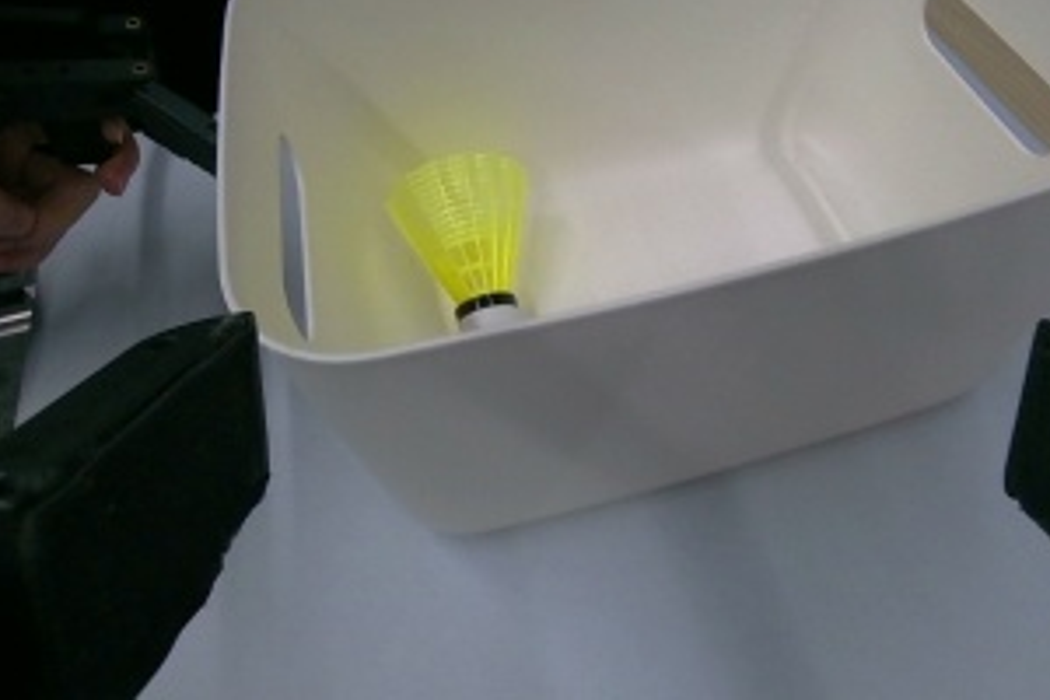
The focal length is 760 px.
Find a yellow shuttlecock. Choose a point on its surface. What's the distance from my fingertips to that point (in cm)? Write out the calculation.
Where the fingertips would meet: at (619, 324), depth ≈ 11.2 cm
Yellow shuttlecock: at (467, 232), depth ≈ 31.2 cm
Ahead = object depth - fingertip depth = 31.2 - 11.2 = 20.0 cm
Right of the fingertips ≈ -4.6 cm
Down from the fingertips ≈ -2.6 cm
Straight-line distance = sqrt(ahead^2 + right^2 + down^2) = sqrt(20.0^2 + (-4.6)^2 + (-2.6)^2) = 20.7 cm
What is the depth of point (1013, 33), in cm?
26.0
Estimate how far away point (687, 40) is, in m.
0.347
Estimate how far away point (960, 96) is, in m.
0.292
